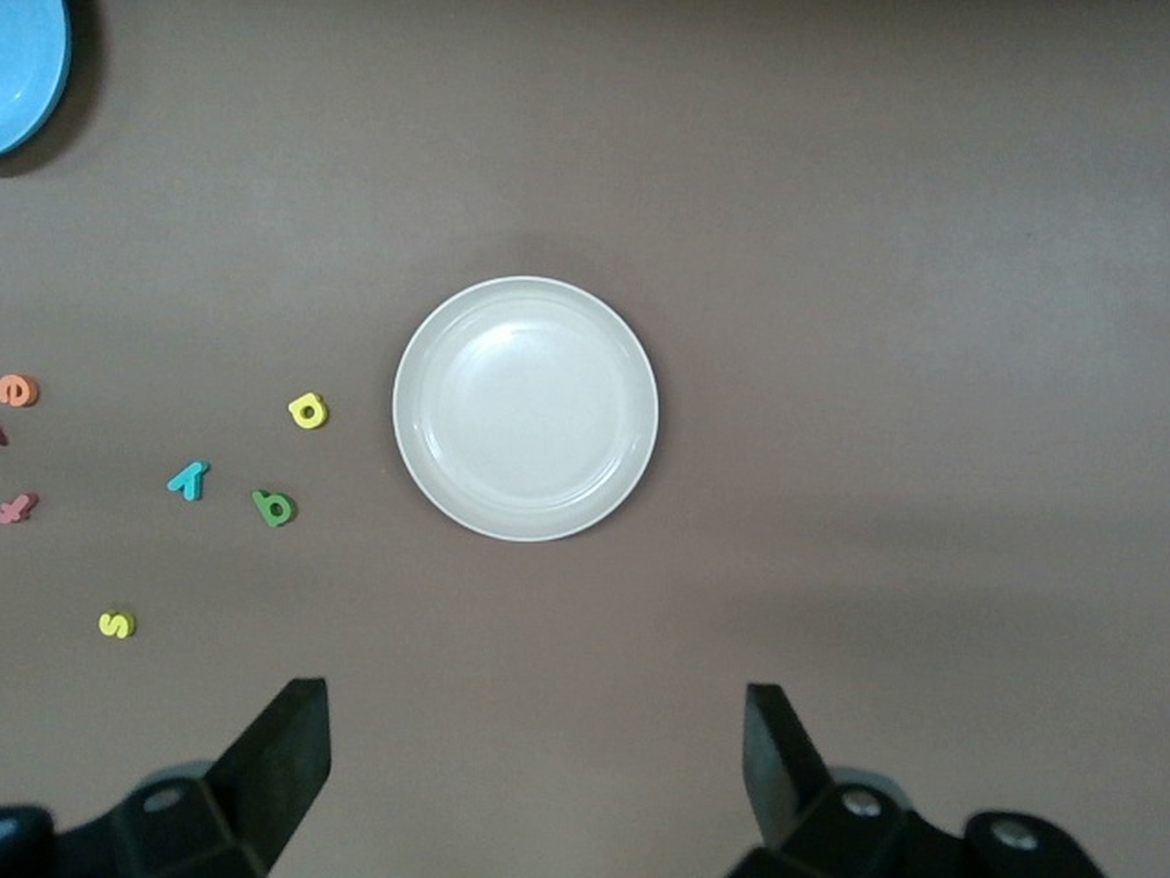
Let's figure out how wide the plate located at (525, 394) is. Reply in plain English.
Answer:
The real-world width of the plate located at (525, 394) is close to 0.20 metres.
the depth at the plate located at (525, 394)? Reply in plain English.
Answer:
The camera sees the plate located at (525, 394) at a depth of 0.54 metres.
